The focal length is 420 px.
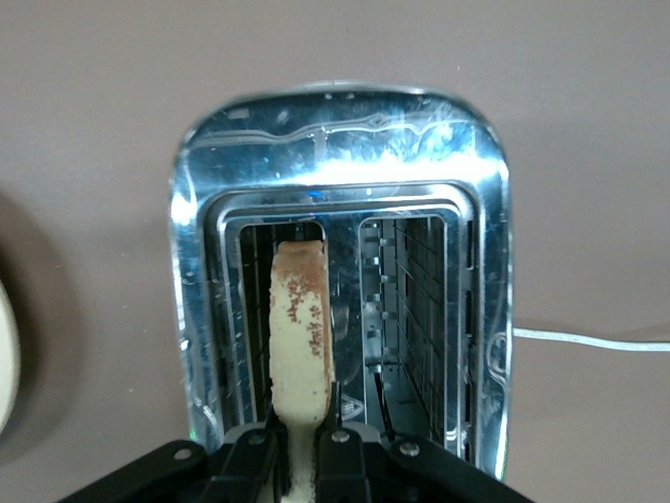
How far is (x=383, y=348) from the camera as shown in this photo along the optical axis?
296mm

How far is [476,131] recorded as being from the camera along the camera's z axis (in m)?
0.17

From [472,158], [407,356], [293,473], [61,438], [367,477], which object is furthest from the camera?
[61,438]

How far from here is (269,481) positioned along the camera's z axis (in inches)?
4.01

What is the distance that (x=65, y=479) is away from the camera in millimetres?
396

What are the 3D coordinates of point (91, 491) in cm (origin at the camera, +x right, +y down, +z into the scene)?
(-5.6, 5.5, 9.4)

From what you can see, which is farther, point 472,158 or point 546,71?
point 546,71

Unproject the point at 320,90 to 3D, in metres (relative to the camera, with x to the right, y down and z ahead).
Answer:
(-0.006, -0.067, 0.172)

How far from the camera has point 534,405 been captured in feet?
1.26

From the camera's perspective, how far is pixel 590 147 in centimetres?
34.6

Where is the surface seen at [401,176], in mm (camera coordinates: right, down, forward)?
(28, -32, 175)

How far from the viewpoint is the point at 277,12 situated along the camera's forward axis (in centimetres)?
32.8

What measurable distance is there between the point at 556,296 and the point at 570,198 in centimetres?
8.7

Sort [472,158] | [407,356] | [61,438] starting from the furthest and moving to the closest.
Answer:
1. [61,438]
2. [407,356]
3. [472,158]

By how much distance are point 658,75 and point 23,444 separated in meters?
0.65

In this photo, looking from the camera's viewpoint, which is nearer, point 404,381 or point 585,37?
point 404,381

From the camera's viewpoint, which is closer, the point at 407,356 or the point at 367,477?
the point at 367,477

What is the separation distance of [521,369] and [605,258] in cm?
12.3

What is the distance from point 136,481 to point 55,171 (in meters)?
0.34

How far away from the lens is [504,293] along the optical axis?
7.21 inches

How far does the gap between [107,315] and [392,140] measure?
1.043 feet

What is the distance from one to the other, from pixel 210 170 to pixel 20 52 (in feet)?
0.94

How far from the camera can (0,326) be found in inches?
13.23
